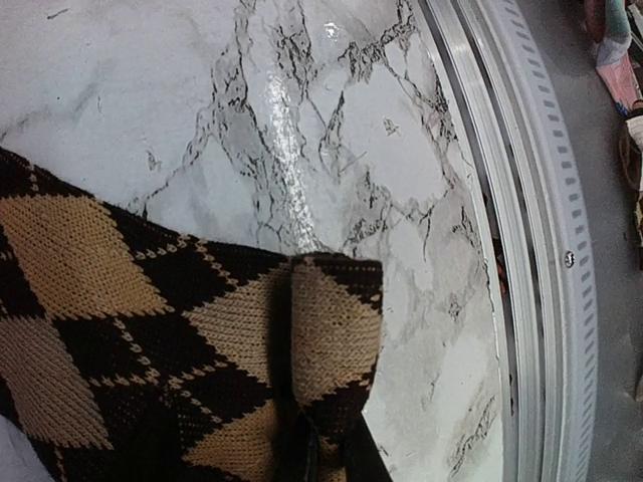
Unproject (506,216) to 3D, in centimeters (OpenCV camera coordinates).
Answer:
(8.7, -1.5, 15.0)

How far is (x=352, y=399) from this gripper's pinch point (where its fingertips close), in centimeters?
2.5

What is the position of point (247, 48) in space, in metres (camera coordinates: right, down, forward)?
(-0.027, -0.068, 0.100)

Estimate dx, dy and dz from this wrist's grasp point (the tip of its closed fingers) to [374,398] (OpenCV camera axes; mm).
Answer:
(15, 0, 18)

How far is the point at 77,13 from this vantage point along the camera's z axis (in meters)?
0.075

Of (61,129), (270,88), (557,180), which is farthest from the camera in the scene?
(557,180)

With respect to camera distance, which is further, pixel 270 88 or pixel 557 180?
pixel 557 180

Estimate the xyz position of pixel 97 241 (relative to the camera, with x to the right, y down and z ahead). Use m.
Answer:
(-0.058, -0.002, 0.072)

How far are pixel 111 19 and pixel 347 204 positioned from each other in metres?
0.106

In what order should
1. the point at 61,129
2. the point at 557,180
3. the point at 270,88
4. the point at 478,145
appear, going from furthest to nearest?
the point at 557,180 > the point at 478,145 > the point at 270,88 > the point at 61,129

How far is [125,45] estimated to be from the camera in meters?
0.083

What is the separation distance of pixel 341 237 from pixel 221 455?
0.250ft

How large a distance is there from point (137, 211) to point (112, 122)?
29 mm

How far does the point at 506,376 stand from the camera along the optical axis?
0.144m

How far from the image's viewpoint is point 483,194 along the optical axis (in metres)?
0.142

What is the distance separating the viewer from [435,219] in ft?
0.415

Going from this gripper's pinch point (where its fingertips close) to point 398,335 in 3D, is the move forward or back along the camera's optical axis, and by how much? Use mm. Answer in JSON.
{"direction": "forward", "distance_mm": 24}

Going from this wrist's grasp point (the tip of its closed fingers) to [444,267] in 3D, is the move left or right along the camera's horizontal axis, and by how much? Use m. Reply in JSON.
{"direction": "right", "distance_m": 0.044}

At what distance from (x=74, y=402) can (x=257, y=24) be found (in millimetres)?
131

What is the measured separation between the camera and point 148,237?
0.080 m

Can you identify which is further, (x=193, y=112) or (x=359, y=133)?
(x=359, y=133)

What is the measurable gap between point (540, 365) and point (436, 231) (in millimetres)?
112

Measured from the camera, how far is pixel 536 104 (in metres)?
0.171

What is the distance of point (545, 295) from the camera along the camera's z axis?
0.161 meters

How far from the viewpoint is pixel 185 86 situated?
0.091m

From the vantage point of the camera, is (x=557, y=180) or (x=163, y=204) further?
(x=557, y=180)

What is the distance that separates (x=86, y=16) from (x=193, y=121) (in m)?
0.060
